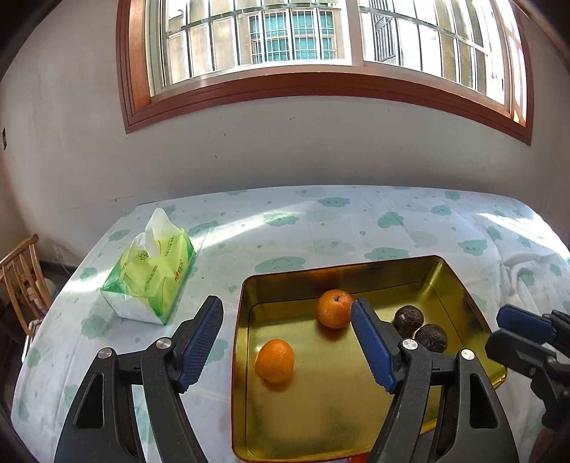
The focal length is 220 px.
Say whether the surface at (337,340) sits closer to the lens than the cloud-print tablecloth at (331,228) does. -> Yes.
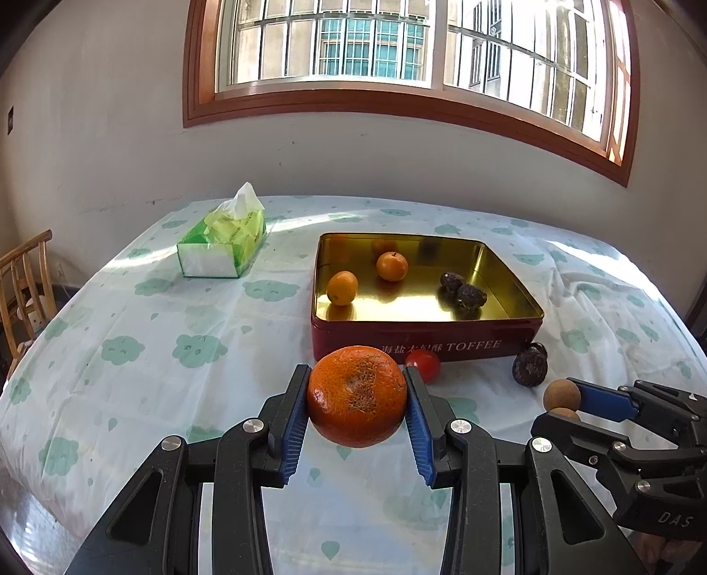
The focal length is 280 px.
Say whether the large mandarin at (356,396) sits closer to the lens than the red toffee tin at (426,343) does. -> Yes.
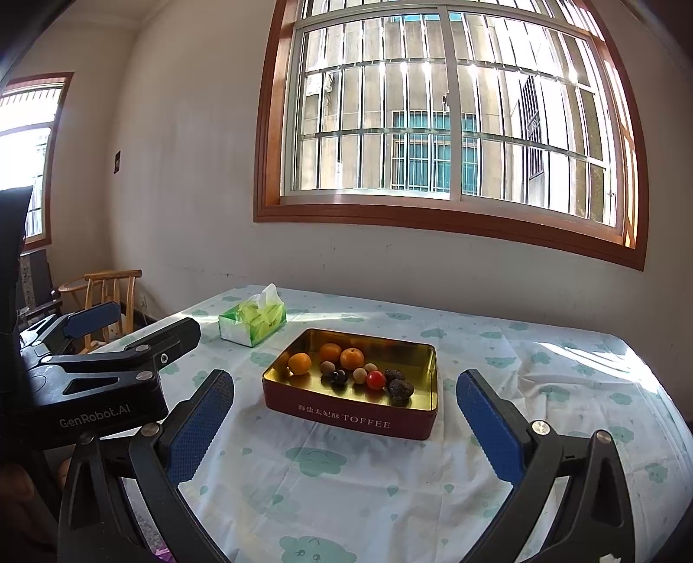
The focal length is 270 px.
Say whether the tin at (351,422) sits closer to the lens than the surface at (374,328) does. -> Yes.
